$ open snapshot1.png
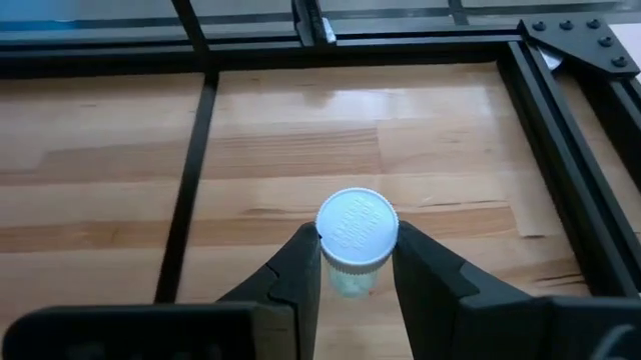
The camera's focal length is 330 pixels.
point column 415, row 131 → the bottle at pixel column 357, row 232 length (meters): 0.143
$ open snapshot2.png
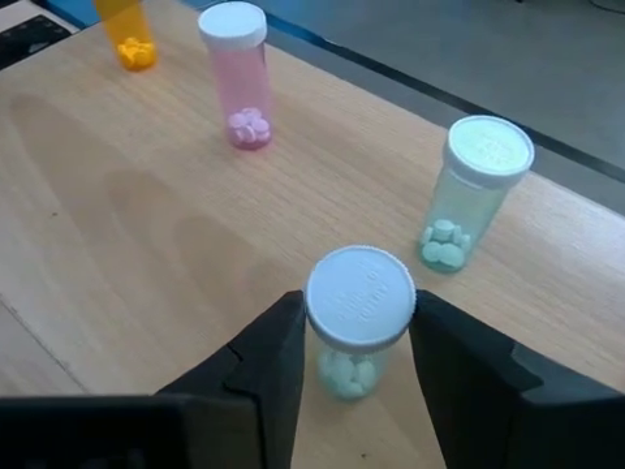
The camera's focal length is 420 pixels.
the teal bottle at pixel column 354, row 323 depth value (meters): 0.095
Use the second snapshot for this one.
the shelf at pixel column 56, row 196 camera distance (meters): 0.198
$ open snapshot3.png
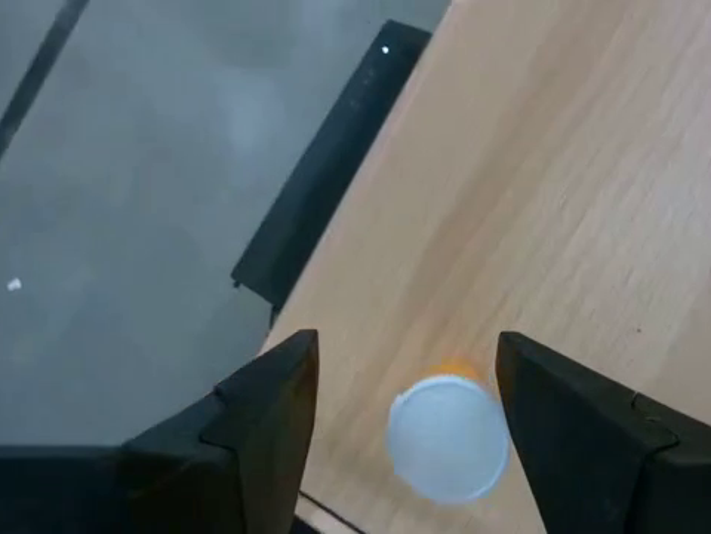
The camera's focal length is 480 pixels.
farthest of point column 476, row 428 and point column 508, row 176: point column 508, row 176
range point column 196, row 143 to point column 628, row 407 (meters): 0.894
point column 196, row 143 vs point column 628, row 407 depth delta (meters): 0.798
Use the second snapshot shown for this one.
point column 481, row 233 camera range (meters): 0.158
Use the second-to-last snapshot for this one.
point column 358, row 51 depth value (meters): 1.969
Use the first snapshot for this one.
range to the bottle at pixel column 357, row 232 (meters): 0.099
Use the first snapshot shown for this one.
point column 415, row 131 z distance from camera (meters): 0.224
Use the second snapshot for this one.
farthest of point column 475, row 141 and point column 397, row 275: point column 475, row 141
